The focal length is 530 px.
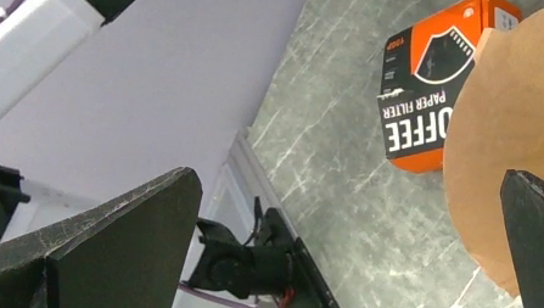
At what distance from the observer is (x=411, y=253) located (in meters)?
0.54

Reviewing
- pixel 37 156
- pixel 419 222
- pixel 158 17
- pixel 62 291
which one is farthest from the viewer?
pixel 37 156

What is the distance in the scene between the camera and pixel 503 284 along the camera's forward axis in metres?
0.19

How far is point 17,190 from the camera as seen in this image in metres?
0.54

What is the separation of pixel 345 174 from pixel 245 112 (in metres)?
0.31

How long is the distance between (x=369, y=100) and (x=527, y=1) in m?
0.23

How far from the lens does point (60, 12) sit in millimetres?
490

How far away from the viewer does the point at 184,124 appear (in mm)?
908

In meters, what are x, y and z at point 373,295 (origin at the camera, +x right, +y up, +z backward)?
(0.112, -0.155, -0.585)

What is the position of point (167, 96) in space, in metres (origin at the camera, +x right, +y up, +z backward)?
(-0.160, 0.091, -0.870)

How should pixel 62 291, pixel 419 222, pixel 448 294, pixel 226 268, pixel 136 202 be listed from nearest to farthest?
pixel 62 291, pixel 136 202, pixel 448 294, pixel 419 222, pixel 226 268

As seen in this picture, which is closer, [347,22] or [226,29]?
[347,22]

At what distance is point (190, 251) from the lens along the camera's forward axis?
637 mm

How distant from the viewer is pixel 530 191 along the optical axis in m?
0.12

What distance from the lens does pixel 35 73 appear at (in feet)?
1.66

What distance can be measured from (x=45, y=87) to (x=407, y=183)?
53.5 centimetres

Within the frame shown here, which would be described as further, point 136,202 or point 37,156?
point 37,156

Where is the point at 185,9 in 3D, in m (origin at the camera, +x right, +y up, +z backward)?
(-0.124, 0.213, -0.797)

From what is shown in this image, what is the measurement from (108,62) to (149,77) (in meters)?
0.06

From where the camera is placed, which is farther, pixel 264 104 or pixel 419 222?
pixel 264 104

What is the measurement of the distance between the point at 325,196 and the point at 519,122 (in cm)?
47.6

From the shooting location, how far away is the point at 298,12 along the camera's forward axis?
0.85 m

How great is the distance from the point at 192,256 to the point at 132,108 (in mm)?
317
